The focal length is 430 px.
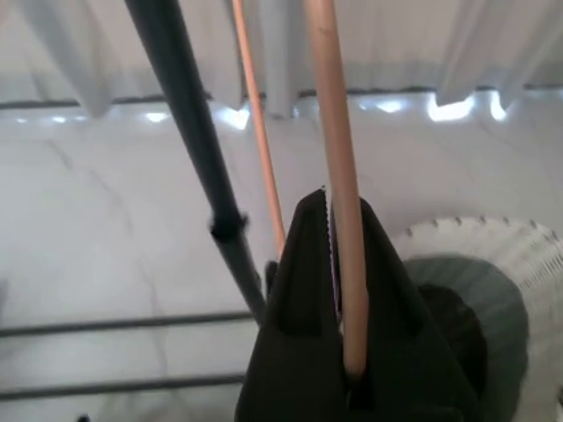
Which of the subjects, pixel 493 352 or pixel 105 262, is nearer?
pixel 493 352

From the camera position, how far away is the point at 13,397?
3.217 ft

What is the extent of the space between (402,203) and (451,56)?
0.408m

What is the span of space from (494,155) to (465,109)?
0.165m

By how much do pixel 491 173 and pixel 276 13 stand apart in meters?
0.728

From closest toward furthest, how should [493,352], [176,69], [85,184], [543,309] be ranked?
[176,69]
[543,309]
[493,352]
[85,184]

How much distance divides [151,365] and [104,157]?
1.964 ft

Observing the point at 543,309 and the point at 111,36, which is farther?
the point at 111,36

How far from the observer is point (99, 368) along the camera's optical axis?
1.010 meters

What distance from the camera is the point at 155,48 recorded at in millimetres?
206

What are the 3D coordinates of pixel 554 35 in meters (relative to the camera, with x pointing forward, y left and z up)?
(1.024, -0.663, 0.428)

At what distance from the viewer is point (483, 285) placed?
81.9 centimetres

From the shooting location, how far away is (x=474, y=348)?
2.868 feet

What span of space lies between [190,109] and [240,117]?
106.4cm

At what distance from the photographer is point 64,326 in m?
1.042

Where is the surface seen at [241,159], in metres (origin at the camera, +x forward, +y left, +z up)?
(1.232, 0.115, 0.147)

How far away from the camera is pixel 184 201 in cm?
118.3

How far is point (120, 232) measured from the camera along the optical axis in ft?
3.774

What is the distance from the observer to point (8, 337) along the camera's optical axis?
1.041m

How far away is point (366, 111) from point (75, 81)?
0.817m

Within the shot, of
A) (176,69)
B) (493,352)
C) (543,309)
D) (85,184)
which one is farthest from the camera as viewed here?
(85,184)

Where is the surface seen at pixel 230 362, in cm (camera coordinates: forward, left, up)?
(100.5, 11.9, -35.4)
